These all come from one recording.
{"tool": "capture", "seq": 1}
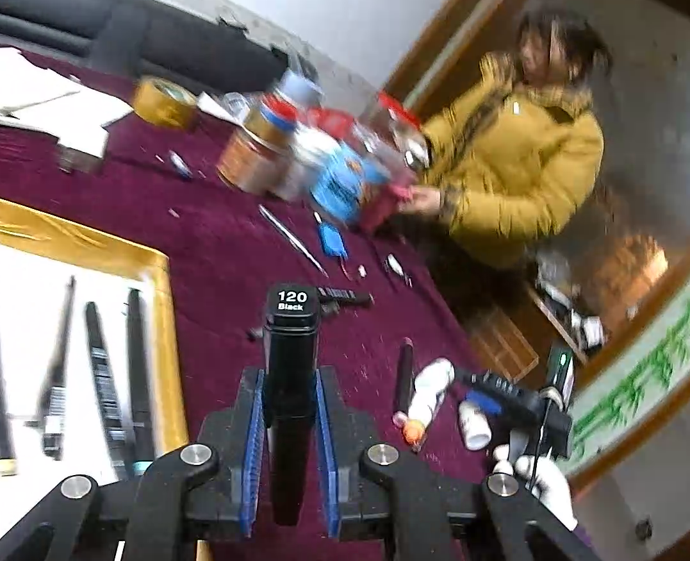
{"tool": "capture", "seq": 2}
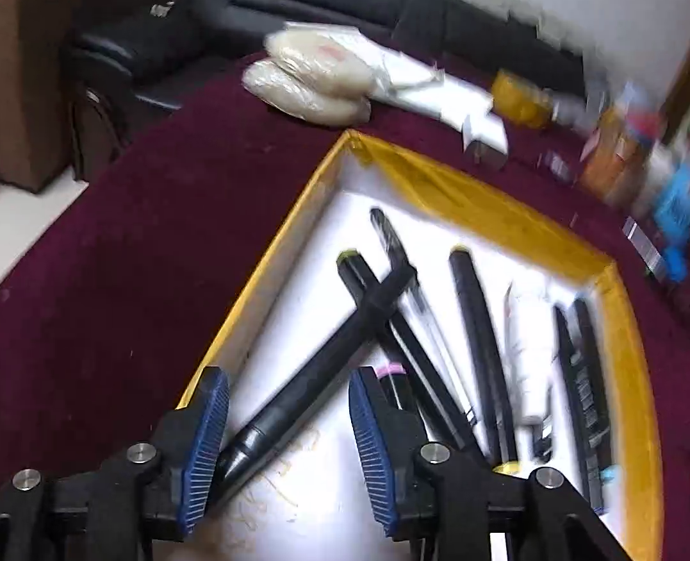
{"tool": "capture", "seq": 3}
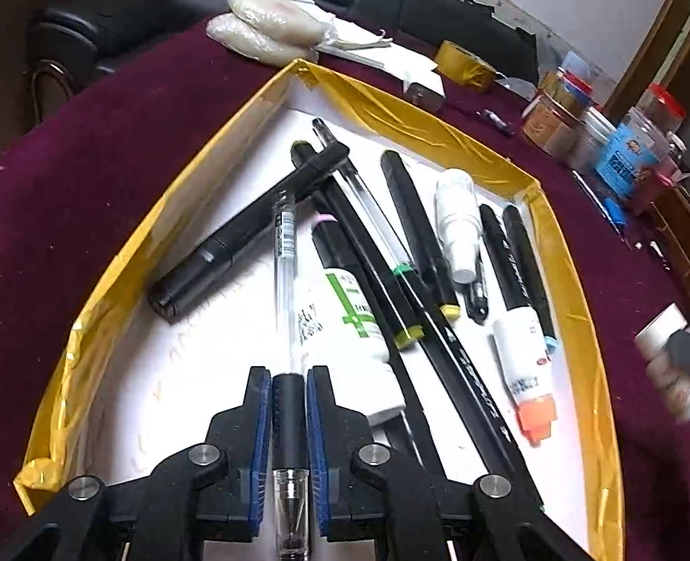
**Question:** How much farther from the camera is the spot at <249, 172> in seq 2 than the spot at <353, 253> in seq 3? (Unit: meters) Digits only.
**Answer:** 0.052

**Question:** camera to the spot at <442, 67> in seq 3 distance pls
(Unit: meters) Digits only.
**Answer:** 0.585

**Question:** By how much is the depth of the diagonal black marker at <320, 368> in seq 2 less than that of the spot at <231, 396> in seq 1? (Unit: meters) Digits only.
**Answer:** 0.122

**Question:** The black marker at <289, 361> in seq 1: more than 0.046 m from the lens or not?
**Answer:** yes

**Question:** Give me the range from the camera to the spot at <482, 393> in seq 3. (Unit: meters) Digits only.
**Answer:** 0.169

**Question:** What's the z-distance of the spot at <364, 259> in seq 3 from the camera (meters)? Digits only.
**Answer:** 0.192

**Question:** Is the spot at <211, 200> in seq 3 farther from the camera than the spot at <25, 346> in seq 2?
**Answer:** yes

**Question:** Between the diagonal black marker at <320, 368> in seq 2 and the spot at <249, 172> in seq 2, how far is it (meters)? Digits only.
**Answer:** 0.149

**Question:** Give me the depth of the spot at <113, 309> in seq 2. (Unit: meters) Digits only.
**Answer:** 0.151

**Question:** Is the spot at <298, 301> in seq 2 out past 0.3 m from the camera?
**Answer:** no

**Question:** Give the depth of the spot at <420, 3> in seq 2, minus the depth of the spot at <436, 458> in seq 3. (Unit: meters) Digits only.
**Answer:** 1.028

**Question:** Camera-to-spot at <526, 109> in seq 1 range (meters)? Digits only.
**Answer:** 0.791

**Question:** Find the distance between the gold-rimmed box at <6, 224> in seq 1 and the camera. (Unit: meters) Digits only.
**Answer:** 0.194

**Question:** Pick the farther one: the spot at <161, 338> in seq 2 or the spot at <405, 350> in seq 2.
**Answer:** spot at <405, 350> in seq 2

